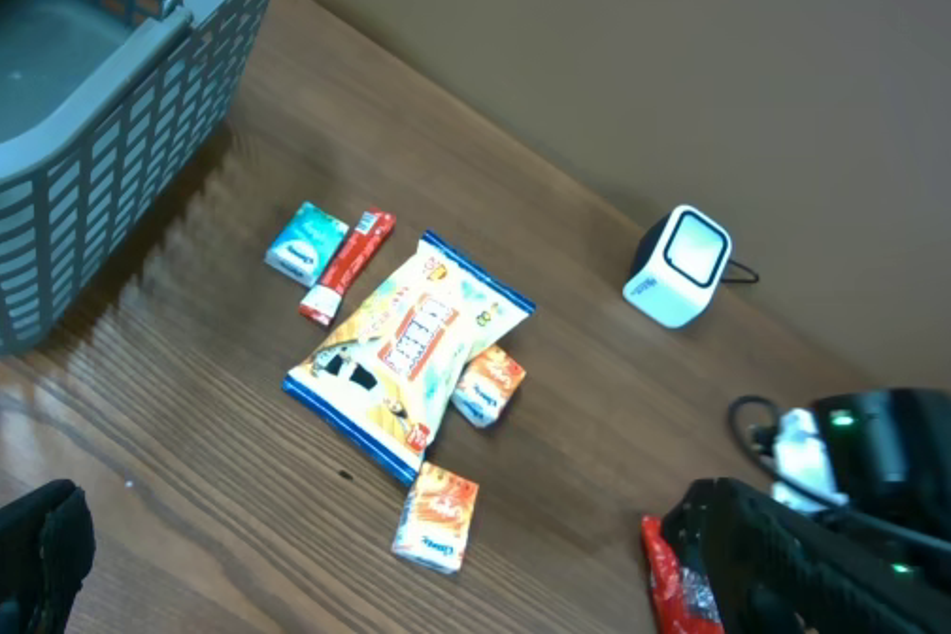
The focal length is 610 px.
[request] Looking at this frame, should the TCP go left to align with the orange carton at pixel (440, 504)?
A: No
B: Yes
[reply] A
[request] How far does the snack bag at pixel (378, 378) sit from the gripper fingertips?
A: 0.240m
B: 0.130m
C: 0.070m
D: 0.444m
[reply] D
[request] How far does the hand need to go straight ahead to be even with the orange carton at pixel (440, 504)?
A: 0.150m
B: 0.303m
[reply] B
